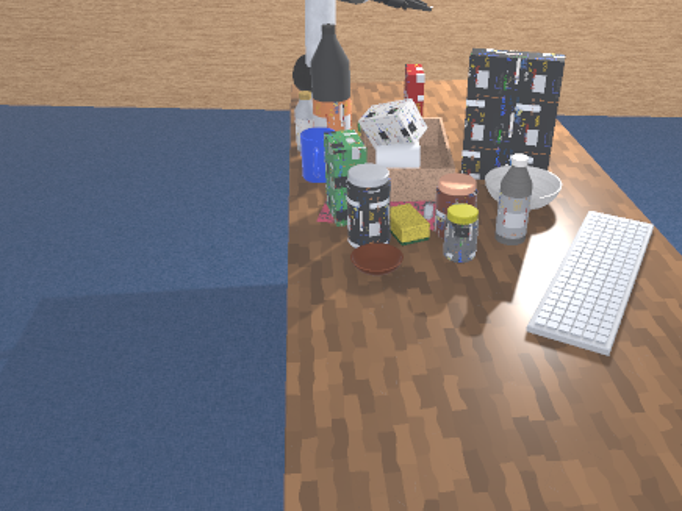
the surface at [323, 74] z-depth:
1.46 metres
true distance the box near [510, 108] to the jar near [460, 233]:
0.39 metres
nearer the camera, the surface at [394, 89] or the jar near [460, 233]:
the jar near [460, 233]
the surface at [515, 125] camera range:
1.40 metres
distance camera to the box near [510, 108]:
1.39 metres
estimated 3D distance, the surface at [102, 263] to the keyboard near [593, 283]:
2.20 metres
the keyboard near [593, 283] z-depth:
1.10 metres
